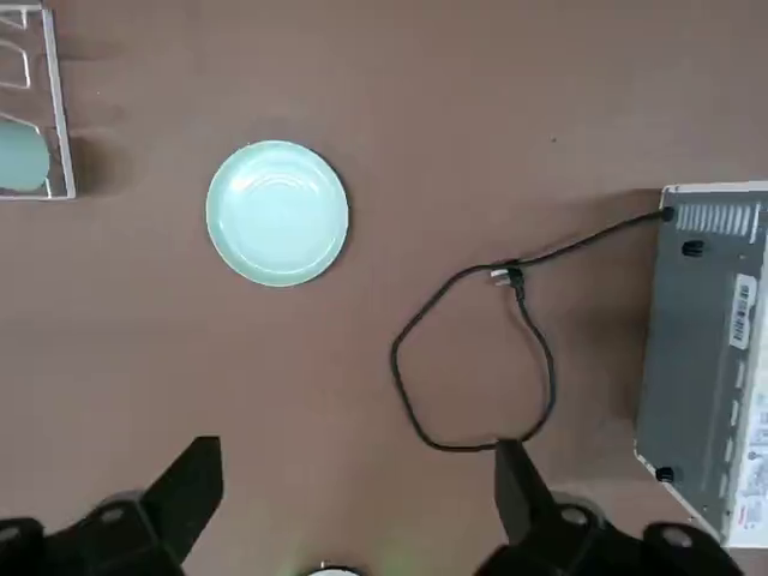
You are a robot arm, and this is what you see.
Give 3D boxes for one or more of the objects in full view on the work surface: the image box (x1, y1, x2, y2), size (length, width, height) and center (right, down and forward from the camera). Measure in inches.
light green plate: [206, 140, 348, 287]; [7.1, 7.1, 0.6]; [-5.4, -3.7, 23.9] in

